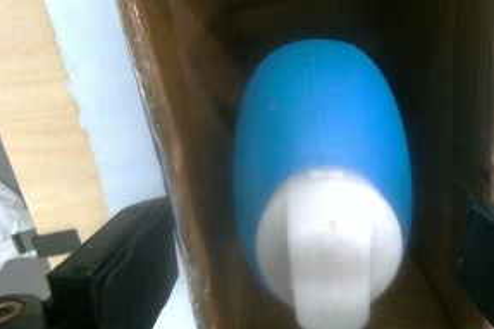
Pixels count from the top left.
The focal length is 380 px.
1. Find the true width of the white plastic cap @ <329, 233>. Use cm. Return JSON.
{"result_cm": 3.4}
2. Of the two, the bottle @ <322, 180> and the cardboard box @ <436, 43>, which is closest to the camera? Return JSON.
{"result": "bottle"}
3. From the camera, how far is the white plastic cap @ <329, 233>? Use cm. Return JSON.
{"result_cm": 8.2}
